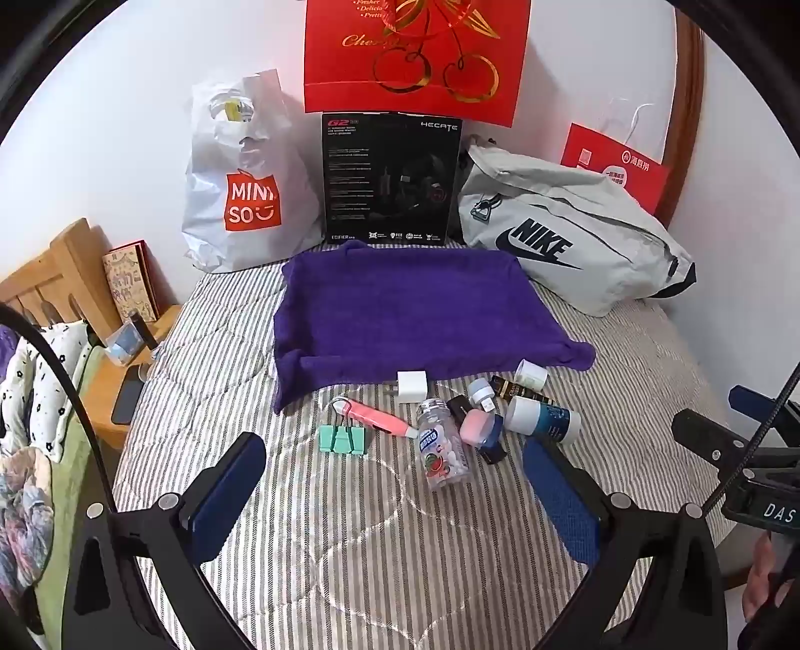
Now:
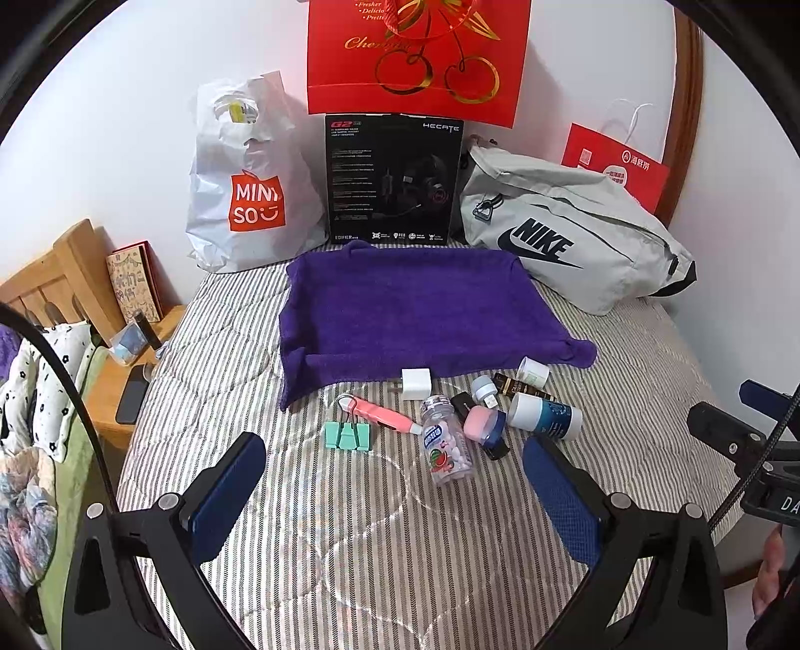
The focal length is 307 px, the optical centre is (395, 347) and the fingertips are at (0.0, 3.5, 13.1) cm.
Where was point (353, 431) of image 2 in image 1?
[347, 434]
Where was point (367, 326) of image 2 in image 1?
[363, 328]
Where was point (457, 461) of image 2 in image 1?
[453, 466]
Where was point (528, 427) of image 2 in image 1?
[525, 431]
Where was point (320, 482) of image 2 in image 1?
[315, 486]
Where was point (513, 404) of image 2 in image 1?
[510, 408]
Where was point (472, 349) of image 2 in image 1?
[470, 352]
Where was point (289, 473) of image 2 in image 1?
[283, 476]
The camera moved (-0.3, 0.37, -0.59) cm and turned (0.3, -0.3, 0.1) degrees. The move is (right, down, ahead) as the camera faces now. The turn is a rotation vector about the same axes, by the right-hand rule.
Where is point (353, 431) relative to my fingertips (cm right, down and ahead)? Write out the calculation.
Same point in image 1: (347, 434)
Lens distortion: small
Corrected for the turn = (347, 434) rotated by (-0.3, 0.3, -0.1) degrees = (349, 436)
Disparity in y = 436 - 431 = 5 px, too small to triangulate
Depth by eye ~ 27.8 cm
Right of the camera ~ -4.0 cm
Down from the camera ~ 7.9 cm
From the fingertips = (right, down, depth) - fingertips = (-4.0, 7.9, 27.8) - (0.0, 3.5, 13.1) = (-4.0, 4.4, 14.7) cm
Between the fingers? no
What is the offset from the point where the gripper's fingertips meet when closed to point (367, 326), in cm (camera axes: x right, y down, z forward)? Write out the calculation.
Same point in image 1: (363, 328)
Lens distortion: small
Corrected for the turn = (363, 328) rotated by (-0.3, 0.3, -0.1) degrees = (365, 330)
Disparity in y = 330 - 326 = 4 px, too small to triangulate
Depth by eye ~ 38.5 cm
Right of the camera = (x - centre x) * depth / focal length = (367 - 395) * 38.5 / 307 = -3.5 cm
Down from the camera = (y - centre y) * depth / focal length = (326 - 347) * 38.5 / 307 = -2.6 cm
From the fingertips = (right, down, depth) - fingertips = (-3.5, -2.6, 38.5) - (0.0, 3.5, 13.1) = (-3.5, -6.1, 25.4) cm
Between the fingers? no
